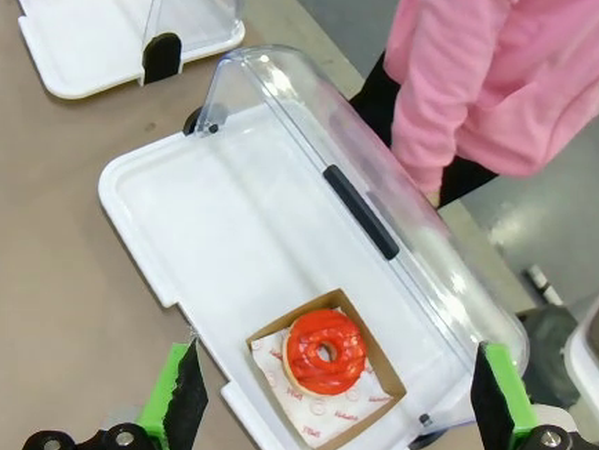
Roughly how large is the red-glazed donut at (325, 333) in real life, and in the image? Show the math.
Real span ≈ 9.0 cm
Edge pixels: (324, 309), (324, 394)
Apparent span = 394 - 309 = 85 px
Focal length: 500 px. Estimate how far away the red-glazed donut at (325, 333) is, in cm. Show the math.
Distance from the camera = focal length · real span / apparent span = 500 · 9.0 / 85 = 52.9 cm
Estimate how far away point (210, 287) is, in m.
0.531
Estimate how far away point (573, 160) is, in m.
2.608
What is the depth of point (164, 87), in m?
0.636
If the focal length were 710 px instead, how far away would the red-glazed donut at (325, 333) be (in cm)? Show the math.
Distance from the camera = focal length · real span / apparent span = 710 · 9.0 / 85 = 75.2 cm
